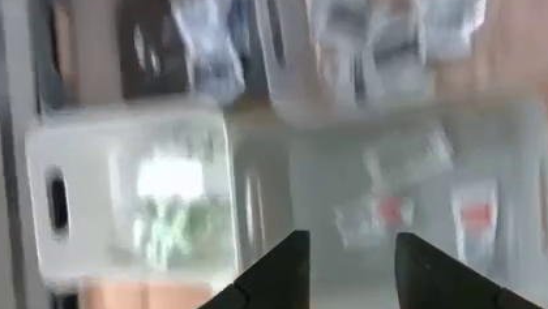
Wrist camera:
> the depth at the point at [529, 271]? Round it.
around 27 centimetres
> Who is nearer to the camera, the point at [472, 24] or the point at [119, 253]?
the point at [472, 24]
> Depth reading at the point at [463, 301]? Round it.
around 7 centimetres
